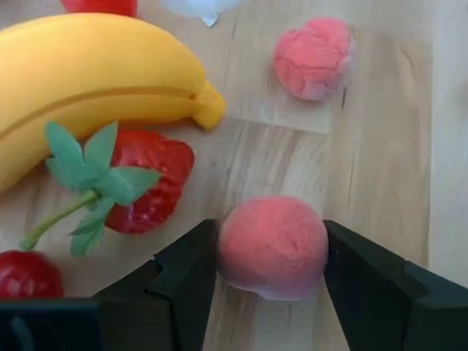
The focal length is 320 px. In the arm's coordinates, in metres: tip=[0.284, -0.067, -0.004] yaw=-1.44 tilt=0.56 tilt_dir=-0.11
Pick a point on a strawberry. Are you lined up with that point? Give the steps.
Strawberry: pixel (143, 180)
Going straight down, the gripper lands at: (268, 233)
Error right in the image ≈ -0.038 m
Error up in the image ≈ 0.012 m
Image right, in the arm's axes = (cos(yaw), sin(yaw)) = (cos(-1.44), sin(-1.44)) = (0.130, -0.991)
Image up, in the arm's axes = (-sin(yaw), cos(yaw)) = (0.991, 0.130)
Move = error right * image right + error up * image up = -0.038 * (0.130, -0.991) + 0.012 * (0.991, 0.130) = (0.007, 0.039) m
New position = tip + move = (0.284, -0.067) + (0.007, 0.039) = (0.291, -0.028) m
Distance to move = sqrt(0.007^2 + 0.039^2) = 0.040 m
Lined up (within 0.02 m)? 0.040 >= 0.02, so no
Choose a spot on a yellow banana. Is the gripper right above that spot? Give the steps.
Yellow banana: pixel (52, 88)
Going straight down, the gripper lands at: (268, 233)
Error right in the image ≈ -0.063 m
Error up in the image ≈ 0.036 m
Image right, in the arm's axes = (cos(yaw), sin(yaw)) = (cos(-1.44), sin(-1.44)) = (0.130, -0.991)
Image up, in the arm's axes = (-sin(yaw), cos(yaw)) = (0.991, 0.130)
Move = error right * image right + error up * image up = -0.063 * (0.130, -0.991) + 0.036 * (0.991, 0.130) = (0.027, 0.067) m
New position = tip + move = (0.284, -0.067) + (0.027, 0.067) = (0.311, 0.000) m
Distance to move = sqrt(0.027^2 + 0.067^2) = 0.072 m
Lined up (within 0.02 m)? 0.072 >= 0.02, so no
